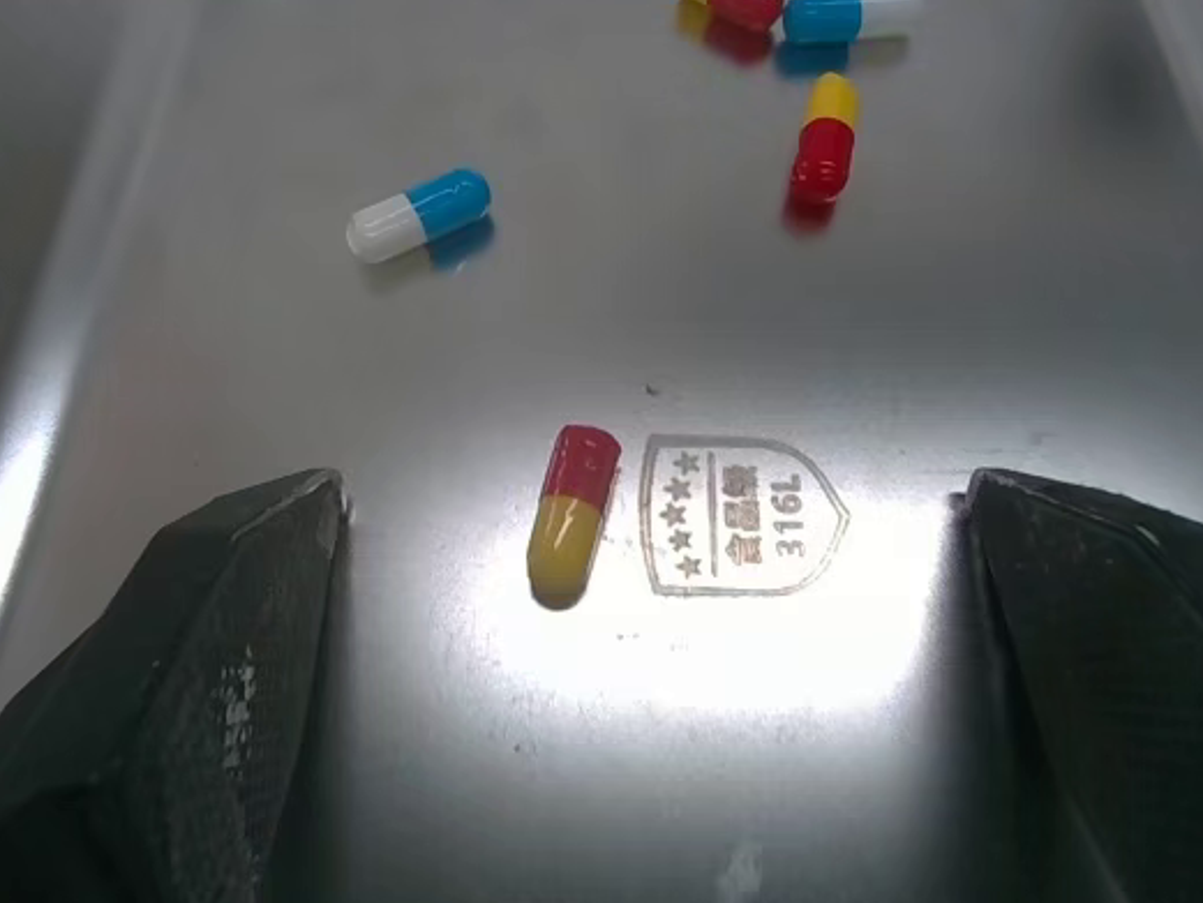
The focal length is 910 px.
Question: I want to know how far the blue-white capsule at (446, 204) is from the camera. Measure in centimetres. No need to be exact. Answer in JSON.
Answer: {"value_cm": 11}

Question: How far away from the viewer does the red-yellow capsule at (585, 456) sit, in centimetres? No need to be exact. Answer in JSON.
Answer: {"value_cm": 10}

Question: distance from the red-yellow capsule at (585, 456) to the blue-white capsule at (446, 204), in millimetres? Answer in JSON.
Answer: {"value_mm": 38}

